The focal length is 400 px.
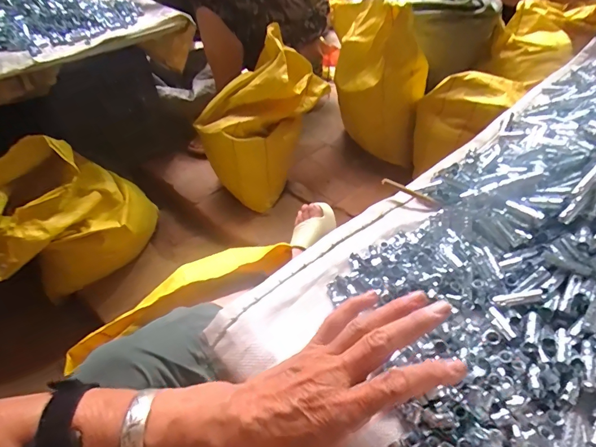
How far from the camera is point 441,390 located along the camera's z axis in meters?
0.30

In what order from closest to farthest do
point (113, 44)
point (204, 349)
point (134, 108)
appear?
point (204, 349)
point (113, 44)
point (134, 108)

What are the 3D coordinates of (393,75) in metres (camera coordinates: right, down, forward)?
(0.281, -0.436, 1.169)

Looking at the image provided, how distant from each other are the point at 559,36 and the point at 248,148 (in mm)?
1176

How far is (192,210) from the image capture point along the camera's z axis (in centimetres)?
118.8

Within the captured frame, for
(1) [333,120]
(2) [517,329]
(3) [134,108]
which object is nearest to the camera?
(2) [517,329]

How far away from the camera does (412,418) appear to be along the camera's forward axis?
0.29 m

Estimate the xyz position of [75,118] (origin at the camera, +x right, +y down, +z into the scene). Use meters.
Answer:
(-0.663, -0.312, 1.178)

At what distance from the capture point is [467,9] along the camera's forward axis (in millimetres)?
1233

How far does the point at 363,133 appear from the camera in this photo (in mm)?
1335

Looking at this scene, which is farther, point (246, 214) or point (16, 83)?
point (246, 214)

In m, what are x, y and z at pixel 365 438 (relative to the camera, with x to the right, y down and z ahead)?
(0.050, 0.158, 0.291)

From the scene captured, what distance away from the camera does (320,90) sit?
115.9 centimetres

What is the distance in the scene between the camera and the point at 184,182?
3.850 feet

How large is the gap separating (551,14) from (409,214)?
1450 millimetres

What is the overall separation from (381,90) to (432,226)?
0.86 metres

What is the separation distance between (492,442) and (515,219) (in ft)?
0.71

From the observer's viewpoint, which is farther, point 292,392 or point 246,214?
point 246,214

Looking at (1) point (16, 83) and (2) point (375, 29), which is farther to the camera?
(2) point (375, 29)

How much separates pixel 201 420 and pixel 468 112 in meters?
1.14

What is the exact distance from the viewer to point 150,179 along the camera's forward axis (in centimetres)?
127.4

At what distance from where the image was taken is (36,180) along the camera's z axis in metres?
0.93

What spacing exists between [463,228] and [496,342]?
127 millimetres
